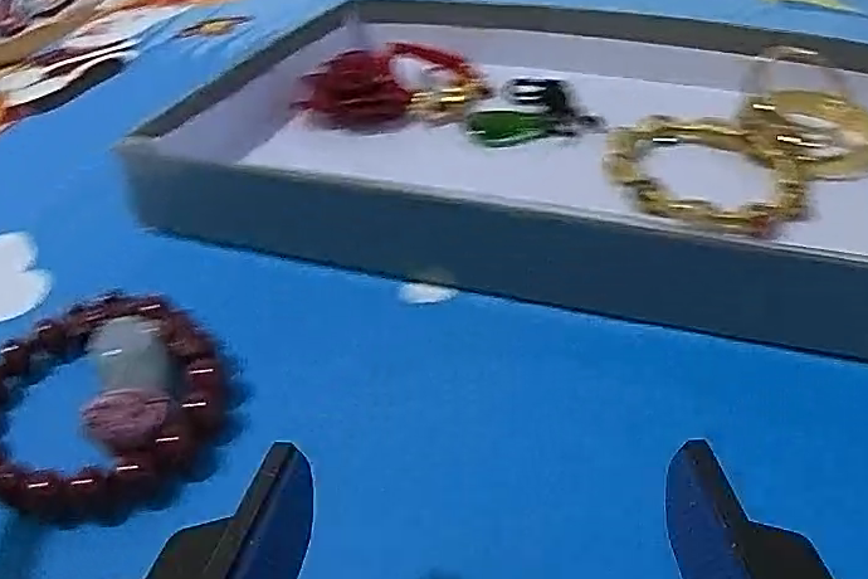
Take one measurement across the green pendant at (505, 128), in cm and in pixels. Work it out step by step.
Physical size: about 3.3 cm
Endpoints: (466, 128), (552, 128)
Size in pixels = 552 - 466 = 86 px
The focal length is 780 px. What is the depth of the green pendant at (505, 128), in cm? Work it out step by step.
Depth = focal length * physical size / size in pixels = 780 * 3.3 / 86 = 29.9 cm
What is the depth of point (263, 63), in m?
0.309
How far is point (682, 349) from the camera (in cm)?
19.6
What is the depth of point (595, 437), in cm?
17.4
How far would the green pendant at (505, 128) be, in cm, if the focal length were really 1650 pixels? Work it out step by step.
Depth = focal length * physical size / size in pixels = 1650 * 3.3 / 86 = 63.3 cm
